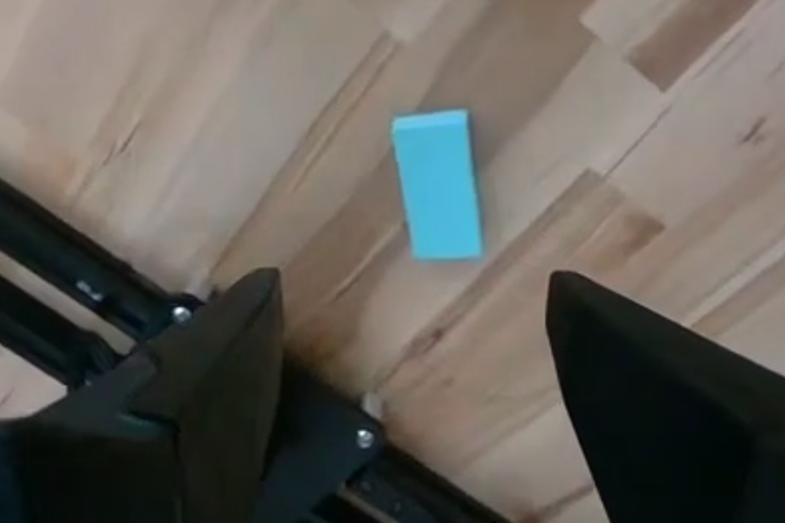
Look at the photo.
Q1. How distant is the light blue block at pixel (430, 134) from the gripper fingertips, in cm?
A1. About 15.3 centimetres

